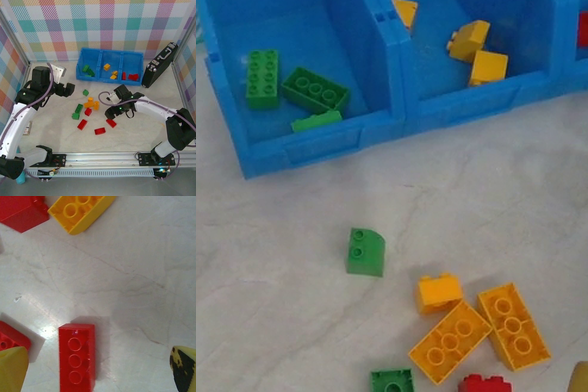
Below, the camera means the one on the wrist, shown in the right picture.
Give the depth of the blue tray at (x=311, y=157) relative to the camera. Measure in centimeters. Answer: 42.6 cm
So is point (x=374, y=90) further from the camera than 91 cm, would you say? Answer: no
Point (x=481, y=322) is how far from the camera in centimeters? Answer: 37.8 cm
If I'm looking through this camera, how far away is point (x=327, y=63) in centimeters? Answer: 51.4 cm
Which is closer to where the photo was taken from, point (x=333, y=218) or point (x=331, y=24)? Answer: point (x=333, y=218)
